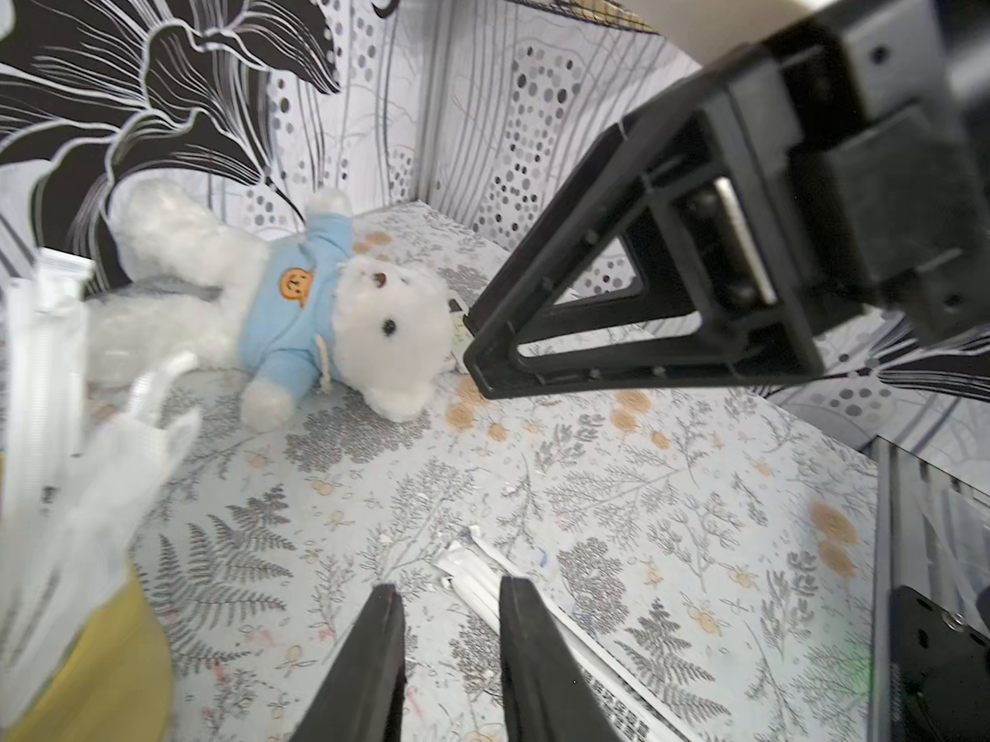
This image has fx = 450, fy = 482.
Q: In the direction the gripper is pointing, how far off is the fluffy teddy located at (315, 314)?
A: 29.4 cm.
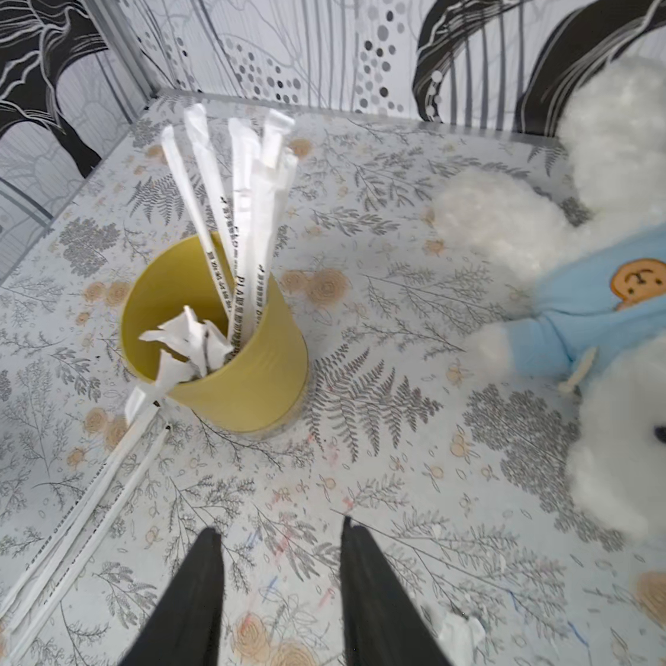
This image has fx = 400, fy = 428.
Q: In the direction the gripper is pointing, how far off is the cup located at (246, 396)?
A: 16.5 cm.
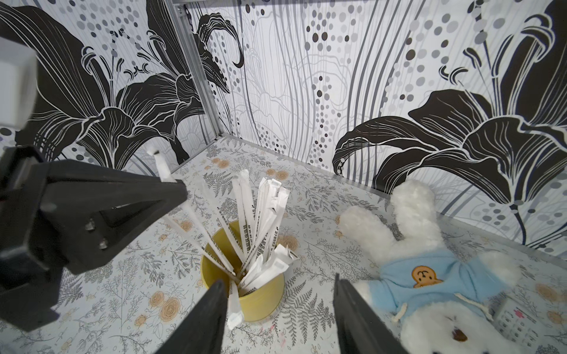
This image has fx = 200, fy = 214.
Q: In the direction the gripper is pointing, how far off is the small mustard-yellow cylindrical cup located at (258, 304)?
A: 11.5 cm.
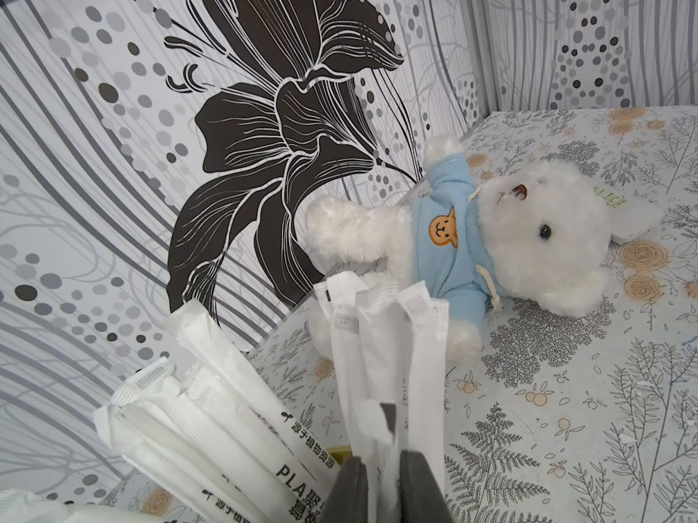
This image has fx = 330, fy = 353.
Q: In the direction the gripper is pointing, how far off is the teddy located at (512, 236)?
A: 20.9 cm.
